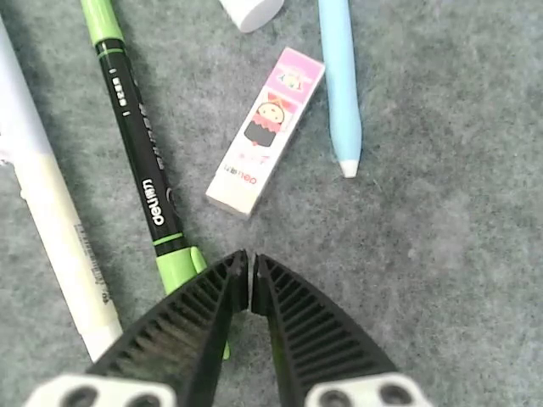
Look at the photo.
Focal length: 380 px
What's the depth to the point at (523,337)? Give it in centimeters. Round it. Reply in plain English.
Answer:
Depth: 15 centimetres.
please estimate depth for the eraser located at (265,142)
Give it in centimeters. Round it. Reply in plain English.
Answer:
That's 13 centimetres.
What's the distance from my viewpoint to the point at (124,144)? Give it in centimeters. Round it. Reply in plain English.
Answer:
13 centimetres.
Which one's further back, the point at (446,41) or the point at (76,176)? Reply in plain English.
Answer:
The point at (446,41) sits farther back.
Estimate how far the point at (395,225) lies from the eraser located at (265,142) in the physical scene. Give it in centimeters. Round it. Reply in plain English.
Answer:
Somewhere around 6 centimetres.
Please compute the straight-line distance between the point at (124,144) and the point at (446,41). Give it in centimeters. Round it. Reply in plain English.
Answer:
I'd say 13 centimetres.
